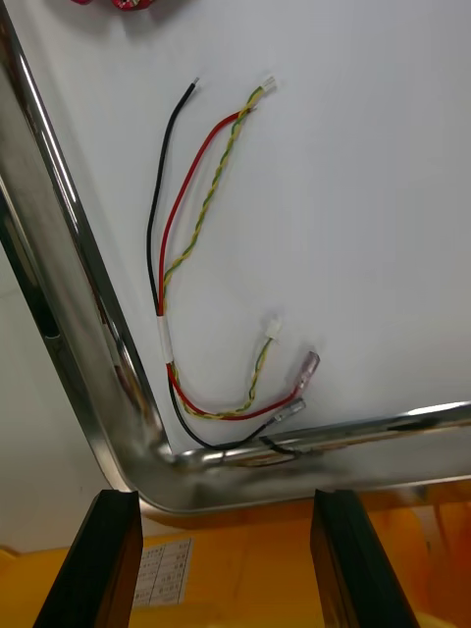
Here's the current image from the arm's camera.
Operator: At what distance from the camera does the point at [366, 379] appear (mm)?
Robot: 175mm
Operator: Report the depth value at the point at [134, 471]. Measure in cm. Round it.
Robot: 19cm
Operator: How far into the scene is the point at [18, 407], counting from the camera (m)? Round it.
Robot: 0.22m
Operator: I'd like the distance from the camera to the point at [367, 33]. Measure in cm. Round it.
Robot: 14cm
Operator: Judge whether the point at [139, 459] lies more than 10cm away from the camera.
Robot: yep
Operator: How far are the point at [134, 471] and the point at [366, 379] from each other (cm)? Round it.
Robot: 12cm
